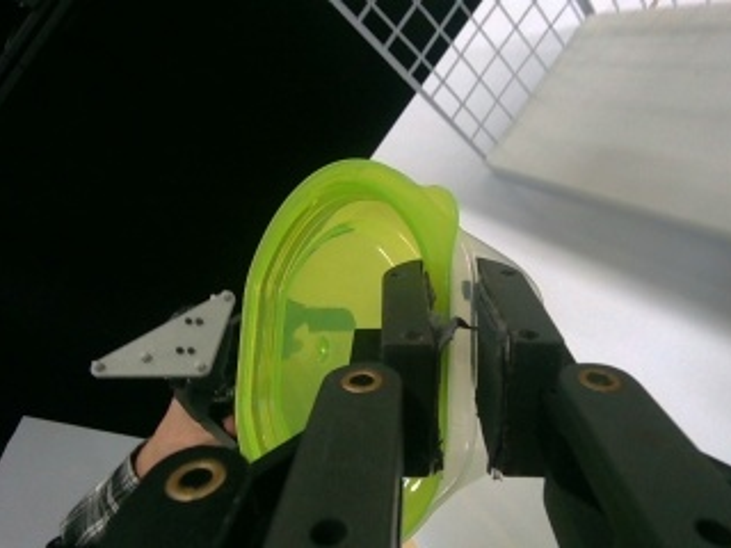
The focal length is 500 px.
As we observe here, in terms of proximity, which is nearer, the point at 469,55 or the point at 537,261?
the point at 537,261

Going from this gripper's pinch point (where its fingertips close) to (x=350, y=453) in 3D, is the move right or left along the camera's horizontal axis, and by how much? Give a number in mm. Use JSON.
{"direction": "left", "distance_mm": 20}

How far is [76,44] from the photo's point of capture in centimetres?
97.0

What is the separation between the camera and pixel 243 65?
1.08 metres

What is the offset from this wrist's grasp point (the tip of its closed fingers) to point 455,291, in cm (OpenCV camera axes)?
(0.3, -0.2, 0.1)

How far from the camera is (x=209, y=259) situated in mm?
1230

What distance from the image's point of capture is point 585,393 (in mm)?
67

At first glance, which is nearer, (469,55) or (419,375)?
(419,375)

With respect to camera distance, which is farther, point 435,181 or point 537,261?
point 435,181

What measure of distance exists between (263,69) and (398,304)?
1.12m

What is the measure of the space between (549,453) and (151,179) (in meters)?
1.17

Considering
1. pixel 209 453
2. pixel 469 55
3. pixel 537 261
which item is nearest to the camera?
pixel 209 453

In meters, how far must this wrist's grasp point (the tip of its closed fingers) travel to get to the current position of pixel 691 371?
0.20

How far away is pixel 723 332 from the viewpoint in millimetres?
232

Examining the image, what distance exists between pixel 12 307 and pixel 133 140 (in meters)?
0.44

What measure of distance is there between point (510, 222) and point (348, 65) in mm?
926

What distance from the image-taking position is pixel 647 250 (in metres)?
0.28

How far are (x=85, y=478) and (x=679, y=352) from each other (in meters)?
1.30

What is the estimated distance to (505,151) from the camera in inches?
15.39

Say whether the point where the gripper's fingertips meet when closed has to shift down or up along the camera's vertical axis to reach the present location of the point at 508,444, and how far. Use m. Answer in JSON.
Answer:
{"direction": "down", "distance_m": 0.022}

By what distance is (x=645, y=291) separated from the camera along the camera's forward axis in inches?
10.64

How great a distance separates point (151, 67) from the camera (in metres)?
1.02

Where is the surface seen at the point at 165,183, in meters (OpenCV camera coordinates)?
(-0.434, -0.198, 1.124)

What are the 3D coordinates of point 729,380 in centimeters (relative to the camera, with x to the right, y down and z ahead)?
(17.3, 5.1, 22.1)

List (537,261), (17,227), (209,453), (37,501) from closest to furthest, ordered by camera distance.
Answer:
(209,453) → (537,261) → (17,227) → (37,501)

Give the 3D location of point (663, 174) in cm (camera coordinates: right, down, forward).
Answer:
(17.5, -5.9, 27.7)

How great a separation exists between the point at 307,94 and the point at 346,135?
0.444 feet
